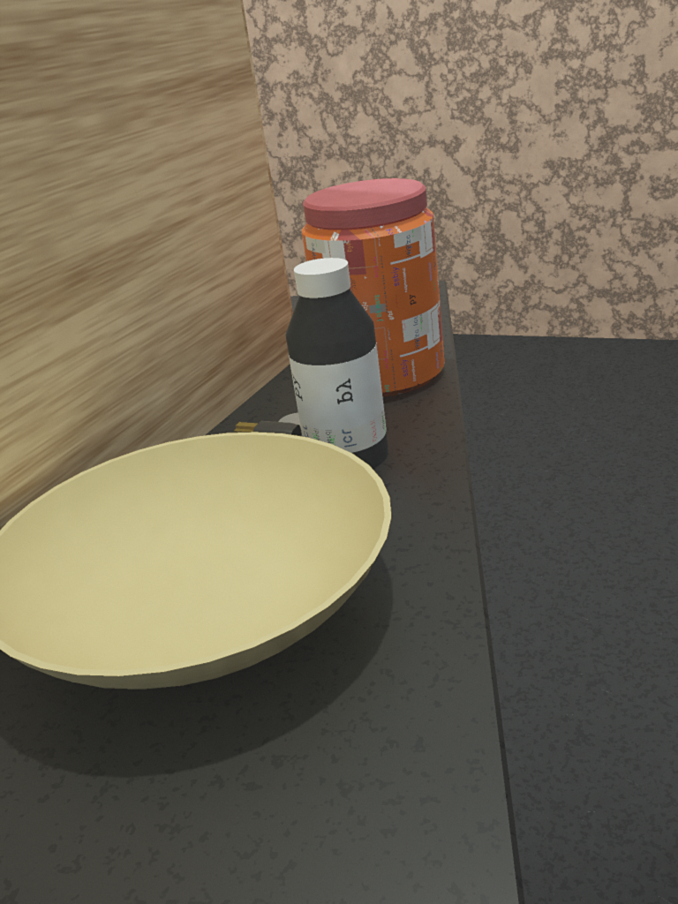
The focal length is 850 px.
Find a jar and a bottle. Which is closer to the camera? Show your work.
Jar: at (386, 269), depth: about 54.5 cm
Bottle: at (335, 363), depth: about 46.8 cm
Depths: 46.8 < 54.5
Answer: bottle
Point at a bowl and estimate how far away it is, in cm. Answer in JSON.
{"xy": [187, 559], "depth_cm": 43.8}
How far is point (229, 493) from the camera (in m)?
0.467
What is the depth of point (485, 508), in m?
1.969
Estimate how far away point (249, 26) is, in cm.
273.4
